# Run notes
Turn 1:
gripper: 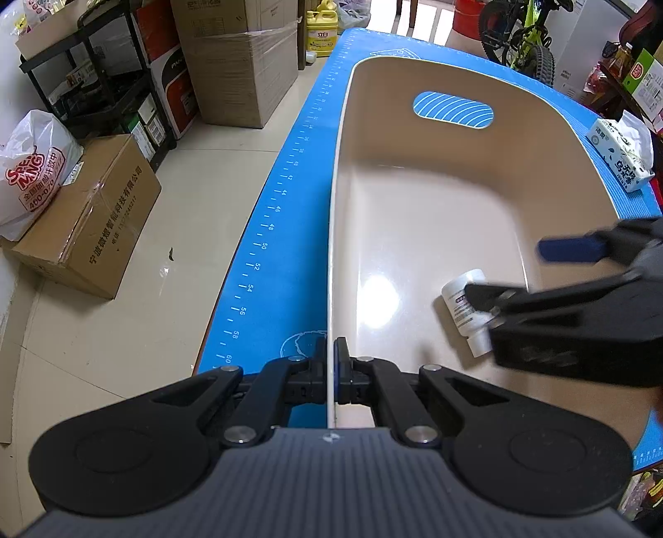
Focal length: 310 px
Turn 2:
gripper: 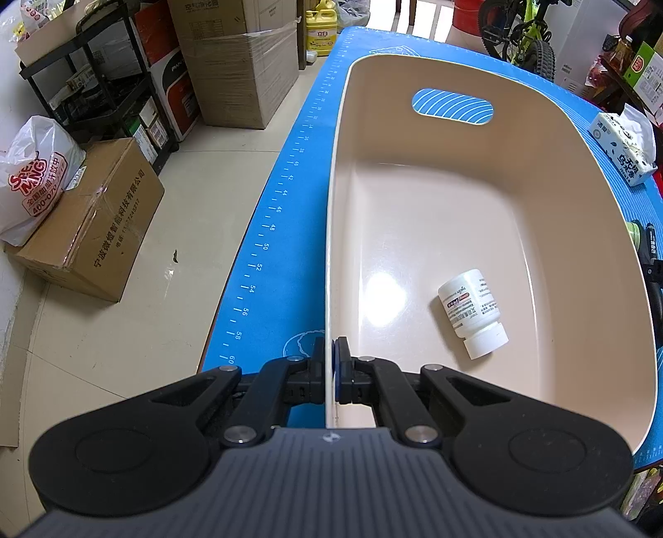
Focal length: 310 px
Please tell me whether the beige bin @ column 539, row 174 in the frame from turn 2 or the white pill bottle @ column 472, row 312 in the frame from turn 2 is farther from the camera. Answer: beige bin
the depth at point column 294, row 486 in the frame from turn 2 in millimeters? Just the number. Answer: 44
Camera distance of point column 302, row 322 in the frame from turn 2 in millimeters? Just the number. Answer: 232
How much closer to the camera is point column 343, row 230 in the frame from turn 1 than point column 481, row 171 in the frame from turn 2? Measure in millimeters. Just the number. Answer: 38
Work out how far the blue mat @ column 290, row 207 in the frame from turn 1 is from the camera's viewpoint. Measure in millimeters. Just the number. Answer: 276
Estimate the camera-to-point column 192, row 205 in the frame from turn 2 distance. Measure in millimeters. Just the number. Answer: 843
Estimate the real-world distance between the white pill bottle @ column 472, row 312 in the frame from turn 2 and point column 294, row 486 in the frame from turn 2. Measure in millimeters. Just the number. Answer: 188
